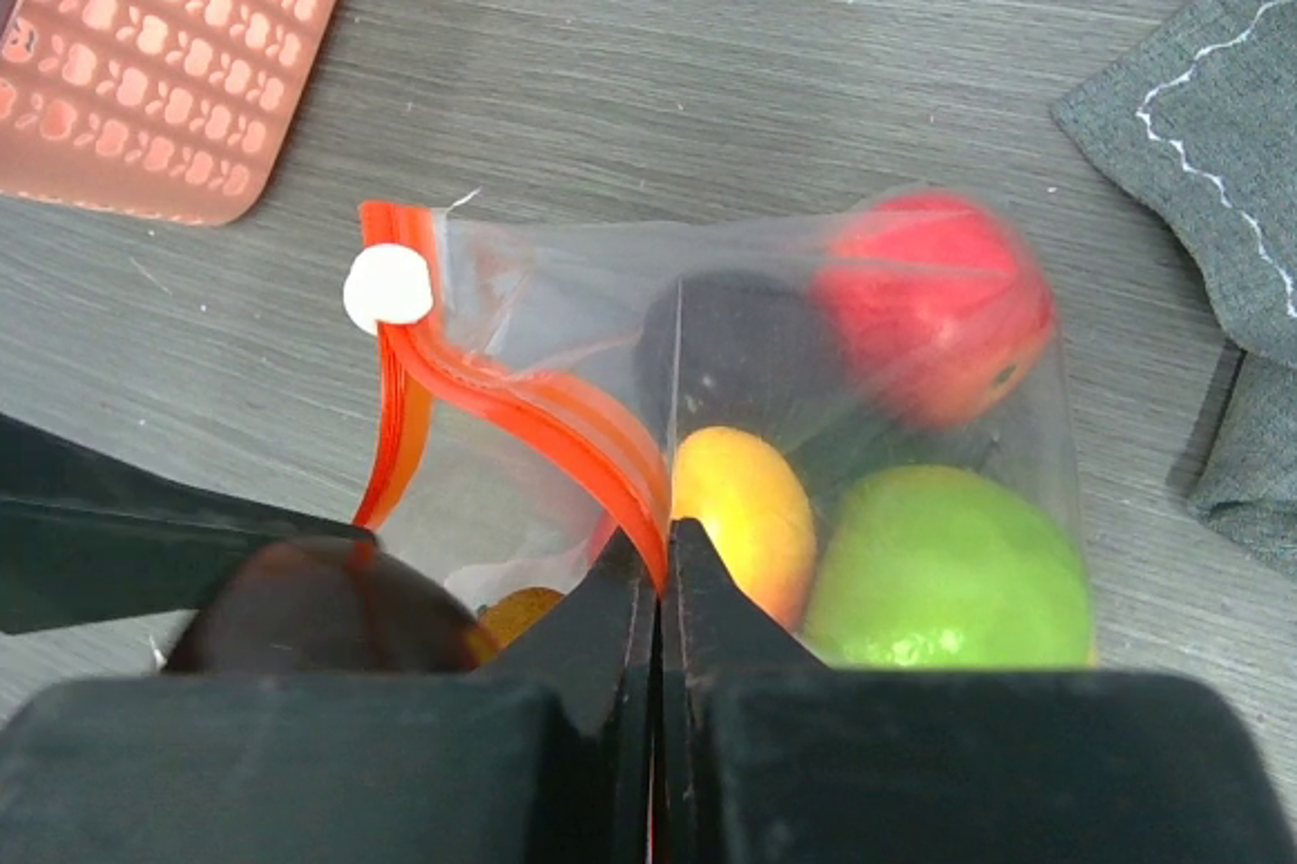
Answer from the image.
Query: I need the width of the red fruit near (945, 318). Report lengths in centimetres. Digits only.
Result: 9.0
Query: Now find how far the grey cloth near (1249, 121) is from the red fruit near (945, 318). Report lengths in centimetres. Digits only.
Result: 12.1
